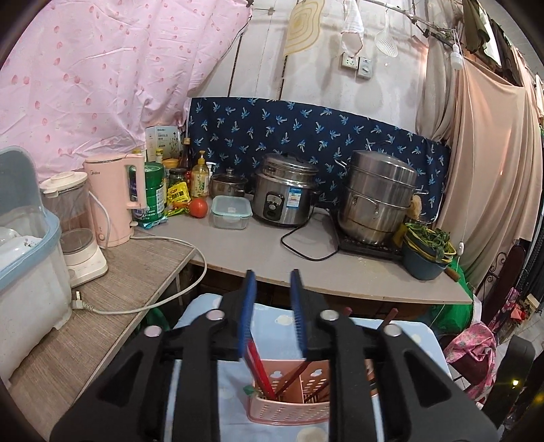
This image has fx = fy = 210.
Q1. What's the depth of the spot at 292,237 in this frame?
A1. roughly 30.3 inches

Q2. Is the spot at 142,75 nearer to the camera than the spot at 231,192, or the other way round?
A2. the spot at 142,75

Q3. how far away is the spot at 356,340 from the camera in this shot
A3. roughly 2.5 inches

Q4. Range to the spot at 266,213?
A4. roughly 31.4 inches

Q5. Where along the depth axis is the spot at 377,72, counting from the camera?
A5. roughly 33.2 inches

